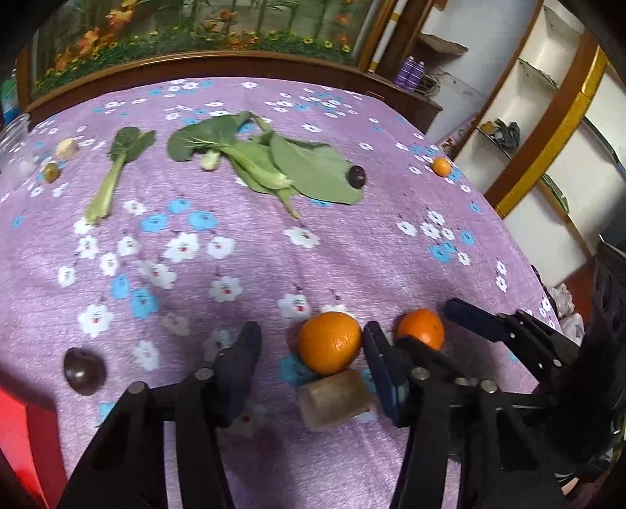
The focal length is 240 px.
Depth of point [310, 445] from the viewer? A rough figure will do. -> 10 centimetres
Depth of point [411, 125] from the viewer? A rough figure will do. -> 45 centimetres
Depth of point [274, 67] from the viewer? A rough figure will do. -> 83 centimetres
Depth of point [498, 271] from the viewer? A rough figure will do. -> 24 centimetres
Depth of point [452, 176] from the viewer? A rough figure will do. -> 35 centimetres
